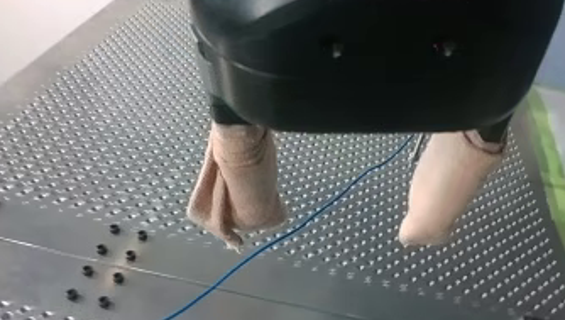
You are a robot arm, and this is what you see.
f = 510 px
Q1. Which one is closer to the lens, the point at x=339, y=261 or the point at x=540, y=166, in this image?
A1. the point at x=339, y=261

Q2. In this image, which is closer: the point at x=537, y=232 or the point at x=290, y=283?
A2. the point at x=290, y=283

Q3. Camera-to-point at x=164, y=200 range?
A3. 61.6 cm

